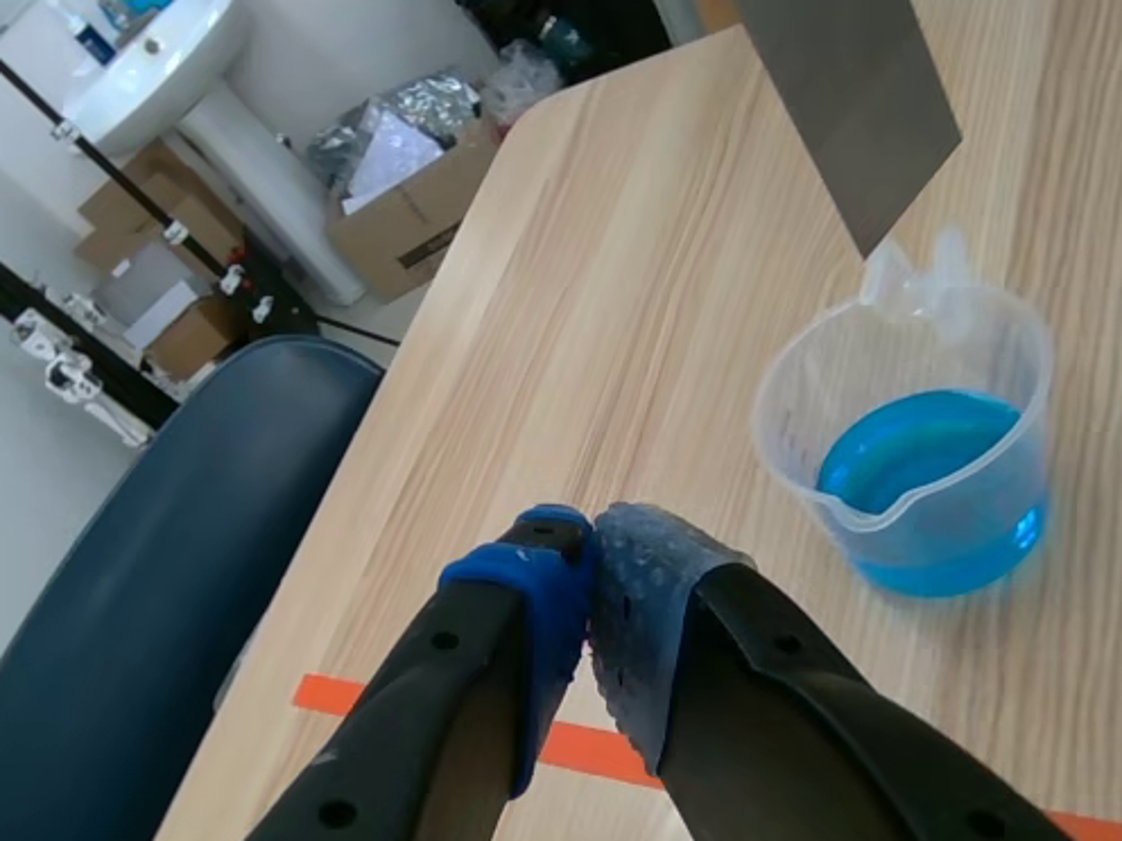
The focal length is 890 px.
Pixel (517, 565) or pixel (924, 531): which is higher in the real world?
pixel (517, 565)
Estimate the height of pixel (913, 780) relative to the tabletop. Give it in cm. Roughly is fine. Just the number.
25
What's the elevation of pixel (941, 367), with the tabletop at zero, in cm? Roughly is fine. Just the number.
5
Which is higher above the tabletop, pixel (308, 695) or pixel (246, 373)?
pixel (246, 373)
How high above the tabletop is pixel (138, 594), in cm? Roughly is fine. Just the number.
4
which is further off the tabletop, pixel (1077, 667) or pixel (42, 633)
pixel (42, 633)
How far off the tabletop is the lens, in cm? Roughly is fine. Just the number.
32
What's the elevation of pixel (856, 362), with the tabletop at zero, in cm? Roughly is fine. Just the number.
7
